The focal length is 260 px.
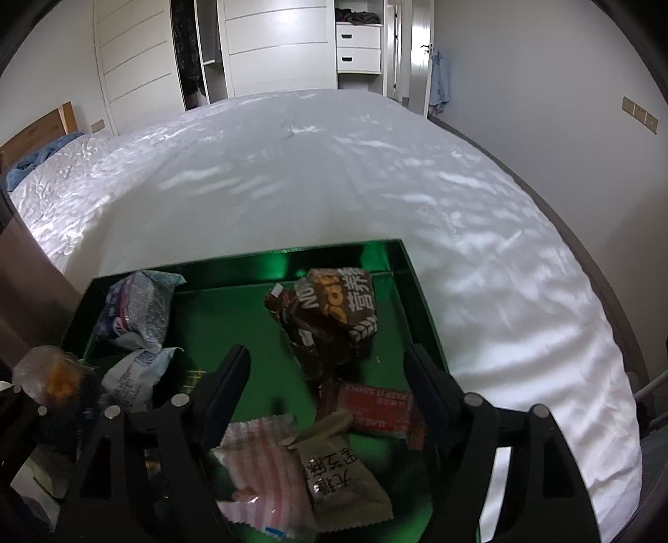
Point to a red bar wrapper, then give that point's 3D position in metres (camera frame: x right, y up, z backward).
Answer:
(376, 412), at (0.025, -0.065, -0.113)

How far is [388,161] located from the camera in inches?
13.07

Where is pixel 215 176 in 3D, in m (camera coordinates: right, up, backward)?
(-0.162, 0.152, -0.328)

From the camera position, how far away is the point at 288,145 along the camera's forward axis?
388mm

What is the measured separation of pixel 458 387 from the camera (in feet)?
0.25

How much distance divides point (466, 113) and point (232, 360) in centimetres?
272.8

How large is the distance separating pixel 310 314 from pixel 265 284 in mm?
91

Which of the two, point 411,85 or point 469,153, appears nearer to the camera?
point 469,153

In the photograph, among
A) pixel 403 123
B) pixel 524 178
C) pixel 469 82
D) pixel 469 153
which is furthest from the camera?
pixel 469 82

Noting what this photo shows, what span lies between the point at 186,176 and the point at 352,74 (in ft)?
6.17

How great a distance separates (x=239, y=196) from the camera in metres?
0.28

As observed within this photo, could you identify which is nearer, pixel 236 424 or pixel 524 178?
pixel 236 424

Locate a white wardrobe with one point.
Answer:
(276, 46)

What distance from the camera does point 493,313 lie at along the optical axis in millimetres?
163

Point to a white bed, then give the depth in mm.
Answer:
[334,176], 301 mm

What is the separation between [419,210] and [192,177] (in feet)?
1.07

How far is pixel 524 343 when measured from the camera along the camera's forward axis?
0.14 m

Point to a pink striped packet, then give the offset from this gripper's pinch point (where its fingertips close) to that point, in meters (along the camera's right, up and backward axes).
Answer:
[259, 472], offset (-0.032, -0.051, 0.039)

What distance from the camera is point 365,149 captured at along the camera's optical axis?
362mm

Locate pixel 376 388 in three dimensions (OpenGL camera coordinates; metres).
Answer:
(0.026, -0.056, -0.123)

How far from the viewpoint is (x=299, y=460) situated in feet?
0.32
